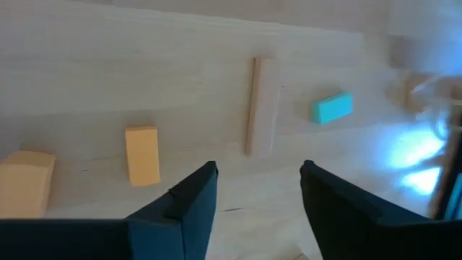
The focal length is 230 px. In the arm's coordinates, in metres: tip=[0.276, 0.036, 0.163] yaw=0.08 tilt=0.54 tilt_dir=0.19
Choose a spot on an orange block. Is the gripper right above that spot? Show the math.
Orange block: at (26, 168)
Spot straight below the gripper: (162, 111)
Error right in the image ~ -0.119 m
Error up in the image ~ -0.036 m
Image right, in the arm's axes = (cos(yaw), sin(yaw)) = (cos(0.08), sin(0.08)) = (0.997, 0.080)
Image up, in the arm's axes = (-sin(yaw), cos(yaw)) = (-0.080, 0.997)
Move = error right * image right + error up * image up = -0.119 * (0.997, 0.080) + (-0.036) * (-0.080, 0.997) = (-0.116, -0.045) m
Target = tip + move = (0.276, 0.036) + (-0.116, -0.045) = (0.160, -0.009) m
Length of the move = sqrt((-0.116)**2 + (-0.045)**2) = 0.124 m
Lined up (within 0.02 m)? 0.124 >= 0.02, so no
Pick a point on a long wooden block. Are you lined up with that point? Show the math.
Long wooden block: at (267, 71)
Spot straight below the gripper: (162, 111)
Error right in the image ~ 0.124 m
Error up in the image ~ 0.039 m
Image right, in the arm's axes = (cos(yaw), sin(yaw)) = (cos(0.08), sin(0.08)) = (0.997, 0.080)
Image up, in the arm's axes = (-sin(yaw), cos(yaw)) = (-0.080, 0.997)
Move = error right * image right + error up * image up = 0.124 * (0.997, 0.080) + 0.039 * (-0.080, 0.997) = (0.121, 0.049) m
Target = tip + move = (0.276, 0.036) + (0.121, 0.049) = (0.397, 0.085) m
Length of the move = sqrt(0.121**2 + 0.049**2) = 0.131 m
Lined up (within 0.02 m)? 0.131 >= 0.02, so no
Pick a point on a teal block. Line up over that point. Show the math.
Teal block: at (330, 108)
Spot straight below the gripper: (162, 111)
Error right in the image ~ 0.223 m
Error up in the image ~ -0.013 m
Image right, in the arm's axes = (cos(yaw), sin(yaw)) = (cos(0.08), sin(0.08)) = (0.997, 0.080)
Image up, in the arm's axes = (-sin(yaw), cos(yaw)) = (-0.080, 0.997)
Move = error right * image right + error up * image up = 0.223 * (0.997, 0.080) + (-0.013) * (-0.080, 0.997) = (0.223, 0.005) m
Target = tip + move = (0.276, 0.036) + (0.223, 0.005) = (0.499, 0.041) m
Length of the move = sqrt(0.223**2 + 0.005**2) = 0.223 m
Lined up before moving (within 0.02 m)? 0.223 >= 0.02, so no
